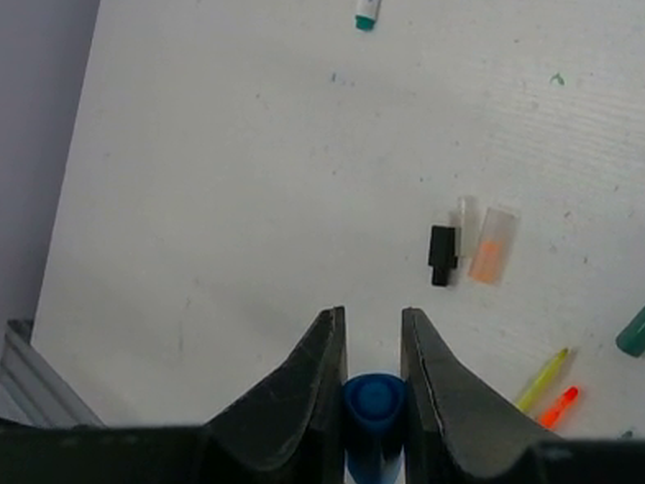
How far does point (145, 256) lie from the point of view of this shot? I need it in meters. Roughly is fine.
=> 0.58 m
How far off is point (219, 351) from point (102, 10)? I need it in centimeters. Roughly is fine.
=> 38 cm
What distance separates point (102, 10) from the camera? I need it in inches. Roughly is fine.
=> 26 in
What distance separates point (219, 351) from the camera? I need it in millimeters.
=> 504 mm
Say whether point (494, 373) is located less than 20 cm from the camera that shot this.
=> No
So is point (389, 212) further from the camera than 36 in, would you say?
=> No
